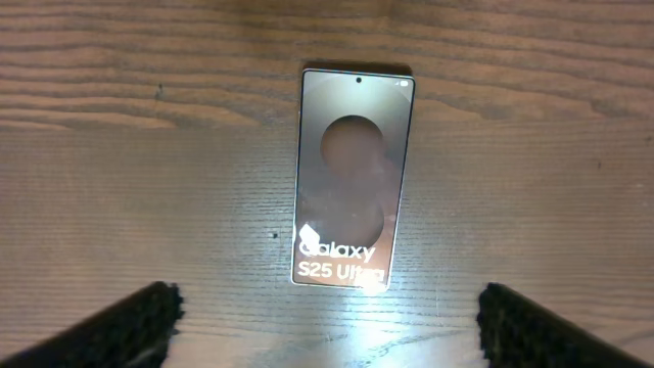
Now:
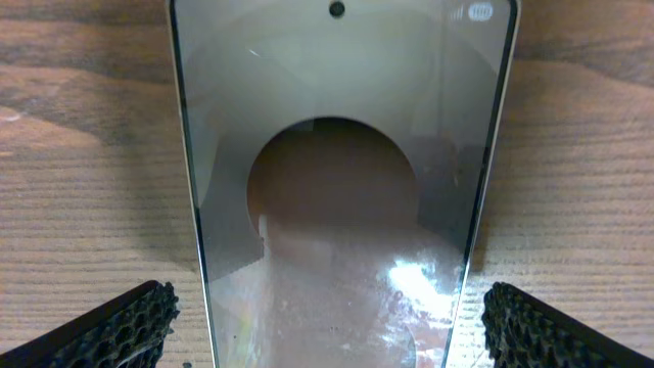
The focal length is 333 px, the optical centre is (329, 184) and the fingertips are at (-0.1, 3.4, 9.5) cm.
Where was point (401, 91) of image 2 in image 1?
[378, 108]
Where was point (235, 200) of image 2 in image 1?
[315, 145]
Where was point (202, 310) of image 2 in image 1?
[292, 203]
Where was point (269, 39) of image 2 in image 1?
[334, 88]
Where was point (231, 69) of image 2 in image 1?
[318, 97]
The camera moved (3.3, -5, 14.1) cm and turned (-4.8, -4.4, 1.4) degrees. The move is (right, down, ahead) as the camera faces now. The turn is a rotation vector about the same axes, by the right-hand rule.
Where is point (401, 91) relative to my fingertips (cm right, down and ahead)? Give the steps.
Match in image 1: (378, 108)
Lens distortion: small, but there's too little parallax to triangulate reliably
Depth by eye ≈ 8.4 cm
Right of the camera = (x − centre x) × depth / focal length = (401 − 329) × 8.4 / 333 = 1.8 cm
Down from the camera = (y − centre y) × depth / focal length = (91 − 184) × 8.4 / 333 = -2.3 cm
Offset = (right, down, depth) − fingertips = (1.8, -2.3, 8.4) − (-0.1, 3.4, 9.5) = (1.9, -5.7, -1.1) cm
Between the fingers? no
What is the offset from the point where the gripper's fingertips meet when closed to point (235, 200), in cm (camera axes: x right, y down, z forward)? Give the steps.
Match in image 1: (315, 145)
Lens distortion: small
Corrected for the turn = (315, 145) rotated by (4.8, 4.4, -1.4) degrees = (339, 116)
Disparity in x = 339 − 235 = 104 px
Pixels from centre = 339 − 329 = 10 px
Depth = (focal length × move right − pixels from centre × move ahead) / disparity = (333 × 3.3 − 10 × 14.1) / 104 = (1098.9 − 141) / 104 = 957.9 / 104 = 9.2 cm
Right of the camera = (x − centre x) × depth / focal length = (235 − 329) × 9.2 / 333 = -2.6 cm
Down from the camera = (y − centre y) × depth / focal length = (200 − 184) × 9.2 / 333 = 0.4 cm
Offset = (right, down, depth) − fingertips = (-2.6, 0.4, 9.2) − (-0.1, 3.4, 9.5) = (-2.5, -3.0, -0.3) cm
Between the fingers? no
